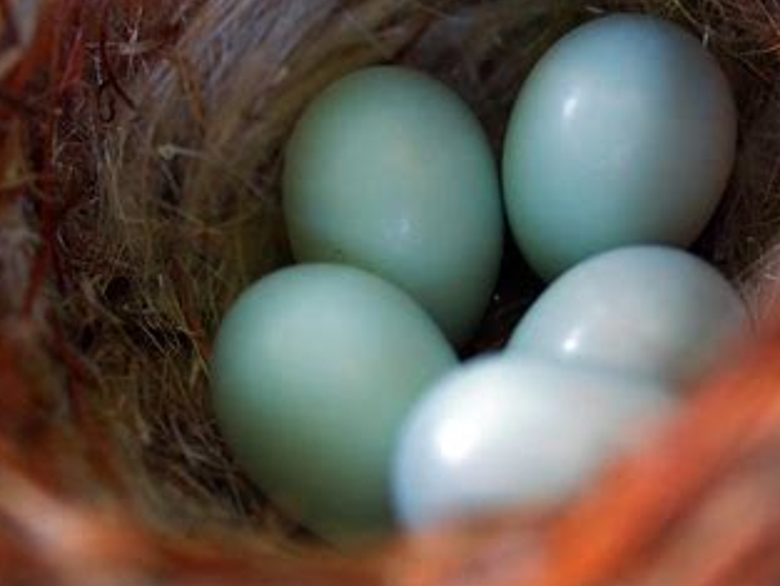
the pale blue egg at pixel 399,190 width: 1.5 cm
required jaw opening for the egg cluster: 4.0 cm
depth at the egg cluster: 16.8 cm
